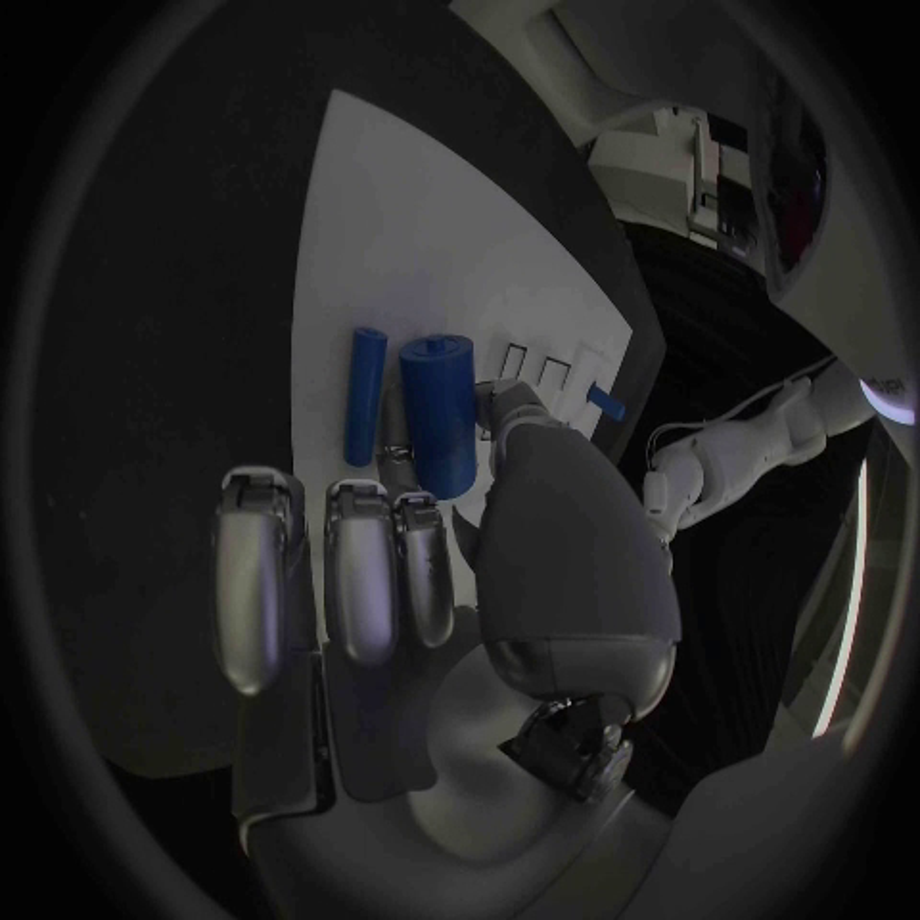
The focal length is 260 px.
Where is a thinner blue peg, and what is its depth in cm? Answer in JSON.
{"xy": [367, 393], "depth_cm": 10.6}
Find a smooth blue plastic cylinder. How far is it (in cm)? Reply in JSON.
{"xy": [436, 411], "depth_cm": 11.0}
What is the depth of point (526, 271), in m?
0.145
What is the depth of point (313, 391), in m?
0.100
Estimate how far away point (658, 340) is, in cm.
43.5
